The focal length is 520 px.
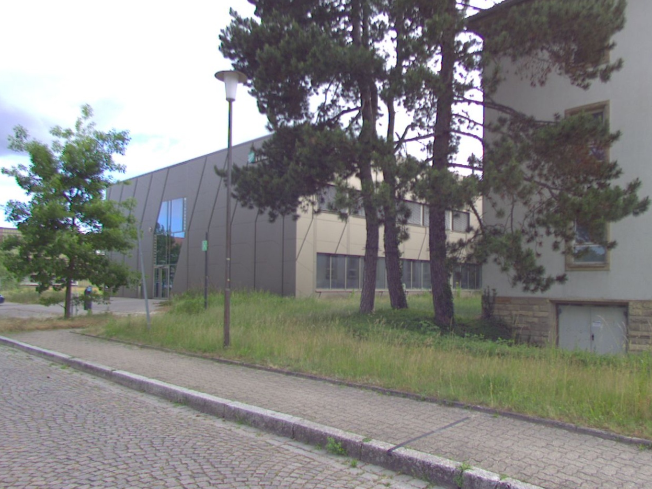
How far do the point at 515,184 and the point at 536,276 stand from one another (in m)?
2.87

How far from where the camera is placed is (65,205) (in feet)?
68.2

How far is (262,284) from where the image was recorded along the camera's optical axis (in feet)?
103

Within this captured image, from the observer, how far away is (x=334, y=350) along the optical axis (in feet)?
29.4

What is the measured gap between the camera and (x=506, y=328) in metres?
19.4

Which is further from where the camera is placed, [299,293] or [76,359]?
[299,293]

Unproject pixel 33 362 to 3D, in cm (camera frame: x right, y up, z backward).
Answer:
(-609, -240, -1139)

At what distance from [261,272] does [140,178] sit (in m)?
18.7

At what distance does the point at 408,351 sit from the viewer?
399 inches

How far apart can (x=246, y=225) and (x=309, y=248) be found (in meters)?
5.27

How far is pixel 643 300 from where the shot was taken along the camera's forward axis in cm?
1606

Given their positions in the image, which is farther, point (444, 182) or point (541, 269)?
point (541, 269)

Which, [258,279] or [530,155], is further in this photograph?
[258,279]

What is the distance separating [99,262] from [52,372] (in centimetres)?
865

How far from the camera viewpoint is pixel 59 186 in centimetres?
1807

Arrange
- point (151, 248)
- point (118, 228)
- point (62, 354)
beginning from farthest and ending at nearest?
point (151, 248)
point (118, 228)
point (62, 354)

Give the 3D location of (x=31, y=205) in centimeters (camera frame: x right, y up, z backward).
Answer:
(-1033, 130, -1945)

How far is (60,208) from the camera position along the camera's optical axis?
17495mm

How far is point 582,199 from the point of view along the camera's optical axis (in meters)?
12.7

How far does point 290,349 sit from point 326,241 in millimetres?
21294

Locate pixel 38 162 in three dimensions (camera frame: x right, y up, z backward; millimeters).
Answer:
(-9674, 2663, -18741)

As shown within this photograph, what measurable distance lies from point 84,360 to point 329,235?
69.8ft

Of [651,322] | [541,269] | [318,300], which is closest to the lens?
[541,269]
